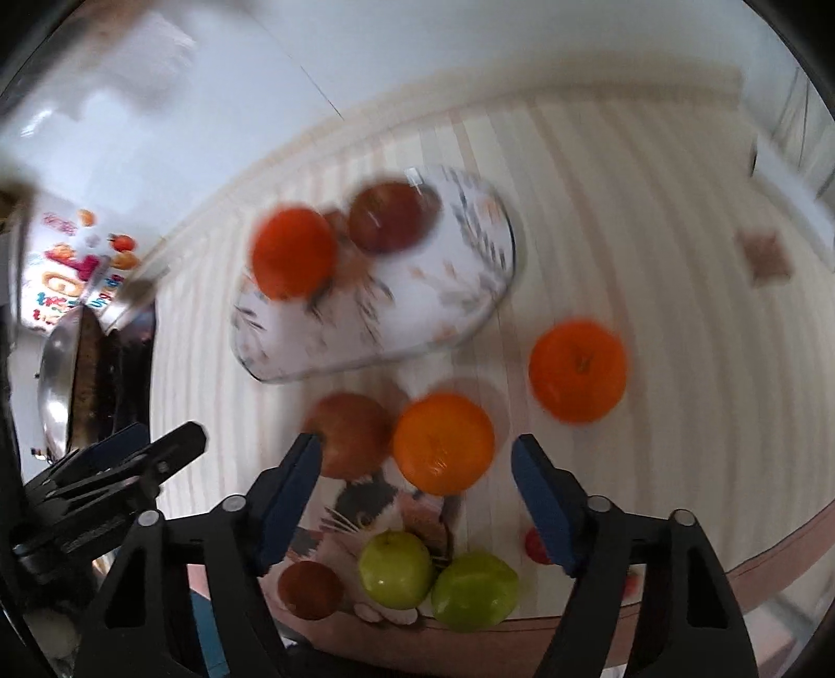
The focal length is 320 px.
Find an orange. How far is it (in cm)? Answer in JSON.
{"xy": [444, 443], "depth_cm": 17.7}
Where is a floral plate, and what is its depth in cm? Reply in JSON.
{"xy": [418, 300], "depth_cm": 24.4}
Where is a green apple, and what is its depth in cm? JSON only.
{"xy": [395, 564], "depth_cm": 17.5}
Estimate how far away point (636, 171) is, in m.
0.202
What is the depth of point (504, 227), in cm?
20.9
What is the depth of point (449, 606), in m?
0.152
